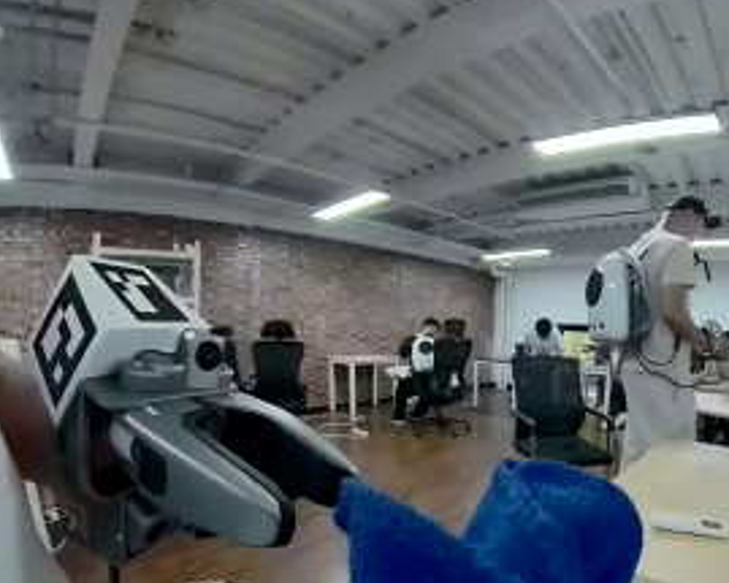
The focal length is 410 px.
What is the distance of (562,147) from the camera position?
8.030 feet

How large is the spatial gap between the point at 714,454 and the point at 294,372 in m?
3.562

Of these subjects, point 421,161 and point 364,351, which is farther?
point 364,351

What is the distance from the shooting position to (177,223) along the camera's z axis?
15.095 ft

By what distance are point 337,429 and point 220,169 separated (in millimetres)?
3008

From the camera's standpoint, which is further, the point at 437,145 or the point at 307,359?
the point at 307,359

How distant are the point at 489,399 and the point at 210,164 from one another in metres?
4.178

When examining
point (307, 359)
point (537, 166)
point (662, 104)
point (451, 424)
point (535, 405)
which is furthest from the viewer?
point (307, 359)

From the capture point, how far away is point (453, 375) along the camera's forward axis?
430.0cm

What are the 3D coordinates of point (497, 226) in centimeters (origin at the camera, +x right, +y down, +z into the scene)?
(160.4, -86.5, 507.8)

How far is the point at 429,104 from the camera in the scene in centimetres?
321.3

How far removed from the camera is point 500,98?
117.90 inches

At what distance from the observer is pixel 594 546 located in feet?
0.234

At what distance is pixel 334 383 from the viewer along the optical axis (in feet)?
17.827

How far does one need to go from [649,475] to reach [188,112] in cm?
399.6

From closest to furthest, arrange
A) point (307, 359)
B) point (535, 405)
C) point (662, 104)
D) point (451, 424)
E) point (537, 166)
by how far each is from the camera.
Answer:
point (535, 405)
point (662, 104)
point (537, 166)
point (451, 424)
point (307, 359)

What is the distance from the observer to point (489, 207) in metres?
5.015

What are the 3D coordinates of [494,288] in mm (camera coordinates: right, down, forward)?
(1702, -81, 5386)

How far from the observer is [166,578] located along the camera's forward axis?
1.665 m

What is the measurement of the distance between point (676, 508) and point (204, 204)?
4898 millimetres

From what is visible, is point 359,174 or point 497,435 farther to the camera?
point 359,174

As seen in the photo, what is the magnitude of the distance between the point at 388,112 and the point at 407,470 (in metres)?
2.839

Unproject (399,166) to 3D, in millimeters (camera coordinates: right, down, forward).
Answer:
(333, -1331, 4546)
